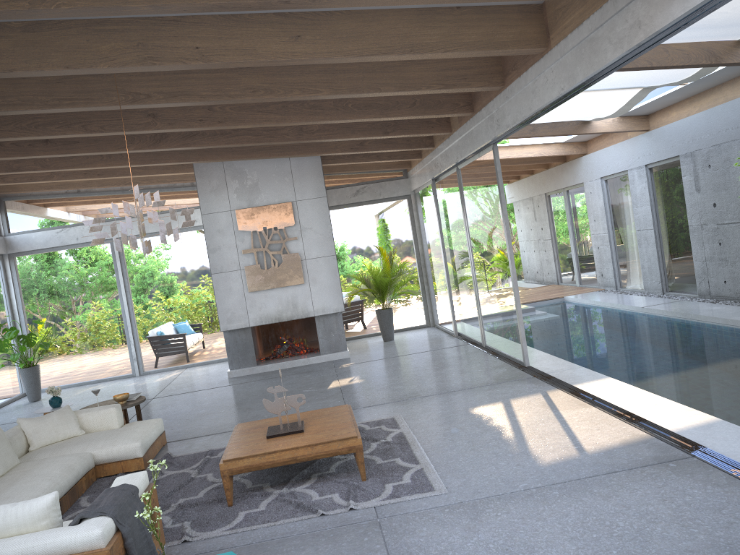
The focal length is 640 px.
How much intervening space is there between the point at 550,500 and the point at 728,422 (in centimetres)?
184

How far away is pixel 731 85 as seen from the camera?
957cm

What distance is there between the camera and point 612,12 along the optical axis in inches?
169

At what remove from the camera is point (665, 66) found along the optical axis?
7.47 metres

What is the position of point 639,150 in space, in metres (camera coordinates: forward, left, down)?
(12.18, -5.12, -2.41)

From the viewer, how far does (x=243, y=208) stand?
10373 millimetres

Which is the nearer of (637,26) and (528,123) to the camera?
(637,26)

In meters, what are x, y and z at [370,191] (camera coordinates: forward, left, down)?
(12.67, -0.01, -1.71)

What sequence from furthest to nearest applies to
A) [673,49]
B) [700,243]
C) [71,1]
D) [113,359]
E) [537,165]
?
[537,165] → [113,359] → [700,243] → [673,49] → [71,1]

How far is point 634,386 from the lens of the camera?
6.45m

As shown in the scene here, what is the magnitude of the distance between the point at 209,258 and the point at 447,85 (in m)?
5.38

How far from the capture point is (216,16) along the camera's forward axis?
16.7 feet

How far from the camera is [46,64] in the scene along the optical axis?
4.97 meters

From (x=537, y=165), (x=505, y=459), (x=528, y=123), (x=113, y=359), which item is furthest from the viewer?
(x=537, y=165)

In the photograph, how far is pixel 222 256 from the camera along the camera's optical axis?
10.4 meters

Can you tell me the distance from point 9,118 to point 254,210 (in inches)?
154

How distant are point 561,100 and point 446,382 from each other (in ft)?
11.7

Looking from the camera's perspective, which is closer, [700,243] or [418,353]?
[418,353]

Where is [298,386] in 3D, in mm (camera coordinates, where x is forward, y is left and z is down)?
(8787, 986, 1501)

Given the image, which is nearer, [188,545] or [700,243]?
[188,545]

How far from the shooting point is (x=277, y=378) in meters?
9.72

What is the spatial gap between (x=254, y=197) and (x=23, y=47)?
5.52 meters

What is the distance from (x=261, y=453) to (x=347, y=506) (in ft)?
2.59
